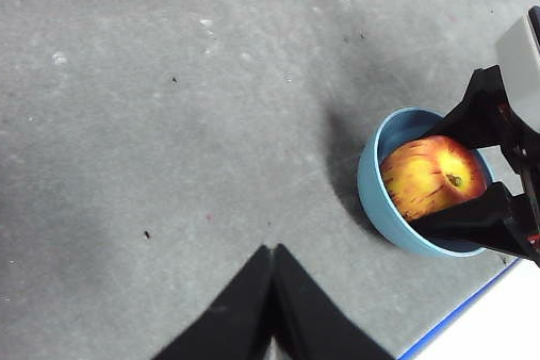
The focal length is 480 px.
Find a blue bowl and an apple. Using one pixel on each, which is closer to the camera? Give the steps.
Blue bowl: at (406, 125), depth ≈ 39.8 cm
Apple: at (431, 175), depth ≈ 34.5 cm
Compare the depths: 34.5 < 39.8
Closer to the camera: apple
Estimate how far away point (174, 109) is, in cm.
36.0
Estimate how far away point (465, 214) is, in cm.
32.1
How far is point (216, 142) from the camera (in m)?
0.364
